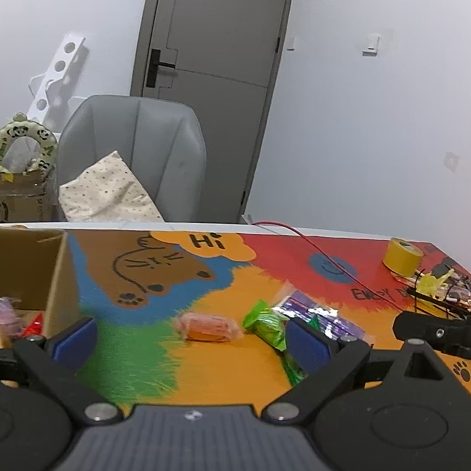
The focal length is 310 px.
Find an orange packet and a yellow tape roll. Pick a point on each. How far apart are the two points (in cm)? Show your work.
Orange packet: pixel (205, 328), depth ~ 31.0 cm
Yellow tape roll: pixel (403, 256), depth ~ 50.4 cm
Gap across the image ~ 40.0 cm
Depth gap = 50.4 - 31.0 = 19.4 cm
Straight-line distance = sqrt(gap across the image**2 + depth gap**2) = sqrt(40.0**2 + 19.4**2) = 44.5 cm
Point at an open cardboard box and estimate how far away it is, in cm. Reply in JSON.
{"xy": [57, 277], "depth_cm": 20.8}
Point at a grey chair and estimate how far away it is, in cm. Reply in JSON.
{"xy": [136, 152], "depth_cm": 98.5}
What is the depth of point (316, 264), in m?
0.499
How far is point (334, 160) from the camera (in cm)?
128.3
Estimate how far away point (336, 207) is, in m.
1.283
